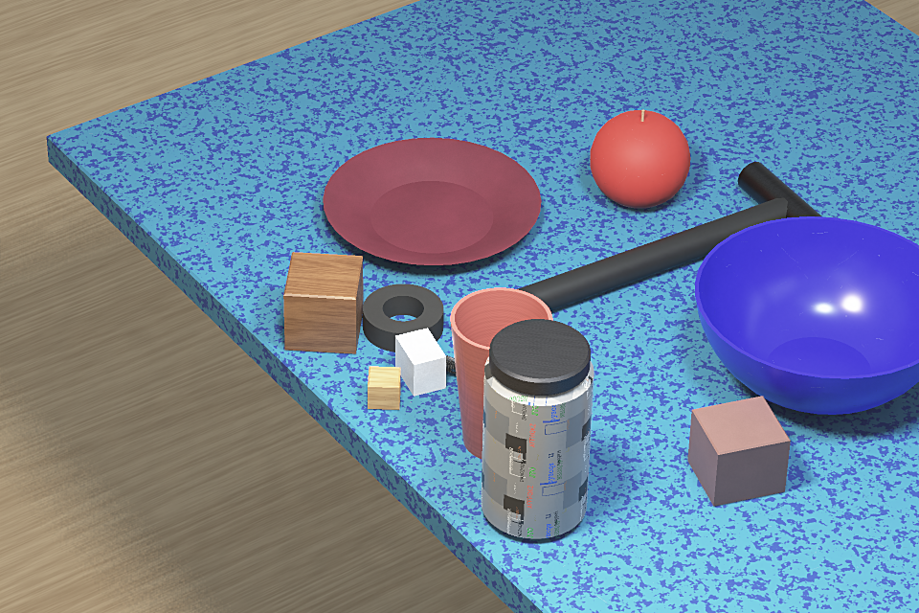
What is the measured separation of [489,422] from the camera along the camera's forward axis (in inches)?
82.04

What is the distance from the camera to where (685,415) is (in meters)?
2.242

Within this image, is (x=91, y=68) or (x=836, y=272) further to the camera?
(x=91, y=68)

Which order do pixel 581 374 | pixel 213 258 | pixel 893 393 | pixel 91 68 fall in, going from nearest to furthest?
pixel 581 374
pixel 893 393
pixel 213 258
pixel 91 68

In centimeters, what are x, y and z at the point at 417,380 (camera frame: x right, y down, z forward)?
(-3.1, 5.6, 224.7)

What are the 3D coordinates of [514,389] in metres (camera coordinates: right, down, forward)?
(0.038, 0.057, 2.049)

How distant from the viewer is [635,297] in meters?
2.356

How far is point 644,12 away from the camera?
8.814 feet

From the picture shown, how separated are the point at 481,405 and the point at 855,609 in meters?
0.305

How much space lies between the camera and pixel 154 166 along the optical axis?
2.487 meters

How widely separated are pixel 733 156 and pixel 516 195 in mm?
201

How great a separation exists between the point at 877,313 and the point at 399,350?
372 mm

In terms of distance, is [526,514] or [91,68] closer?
[526,514]

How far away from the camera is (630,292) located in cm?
236.1

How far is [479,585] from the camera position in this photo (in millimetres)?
2988

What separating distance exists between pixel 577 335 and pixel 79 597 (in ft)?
3.396

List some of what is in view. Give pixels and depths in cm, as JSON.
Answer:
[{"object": "block", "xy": [738, 450], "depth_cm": 213.4}, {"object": "plate", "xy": [432, 201], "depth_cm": 244.6}]

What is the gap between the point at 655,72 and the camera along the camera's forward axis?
8.564 feet
